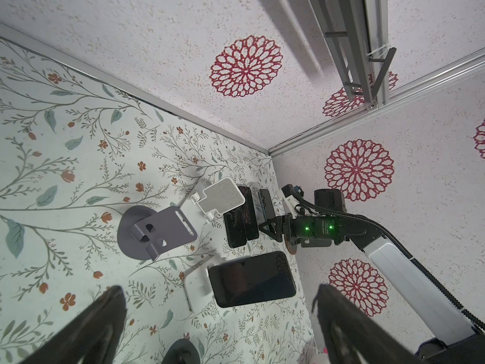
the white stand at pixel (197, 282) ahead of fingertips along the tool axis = 20.6 centimeters
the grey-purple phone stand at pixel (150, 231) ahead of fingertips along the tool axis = 17.6 centimeters
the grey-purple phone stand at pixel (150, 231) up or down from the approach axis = down
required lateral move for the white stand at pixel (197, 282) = left
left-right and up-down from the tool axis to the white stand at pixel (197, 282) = left: 4.7 centimeters, then down: 25.0 centimeters
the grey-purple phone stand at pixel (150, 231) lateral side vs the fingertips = left
